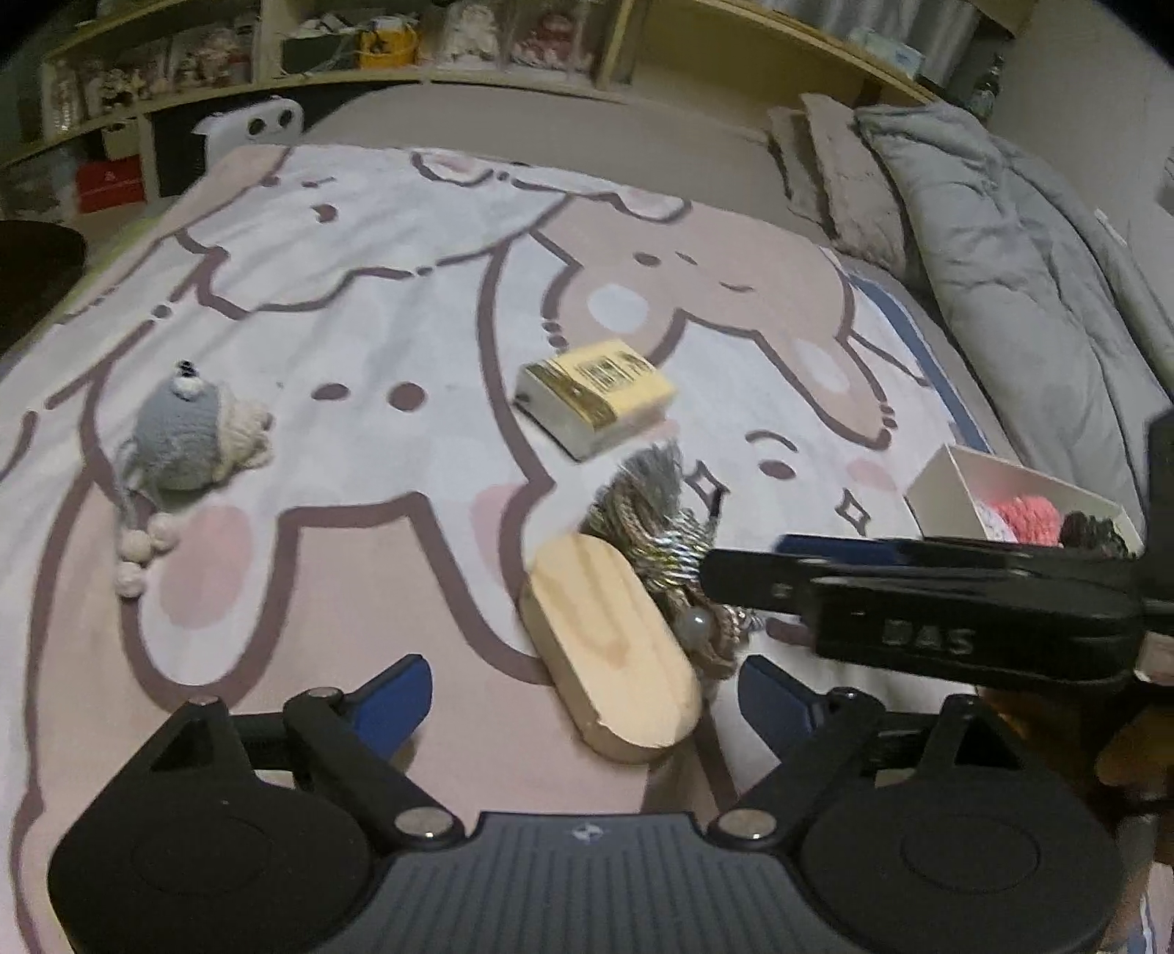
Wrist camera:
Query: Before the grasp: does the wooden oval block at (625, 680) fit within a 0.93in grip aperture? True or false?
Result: False.
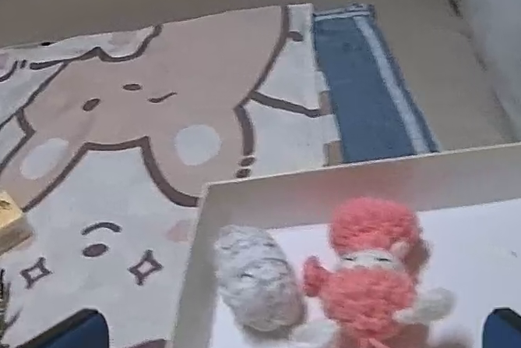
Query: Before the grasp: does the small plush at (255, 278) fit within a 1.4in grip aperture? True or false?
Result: False.
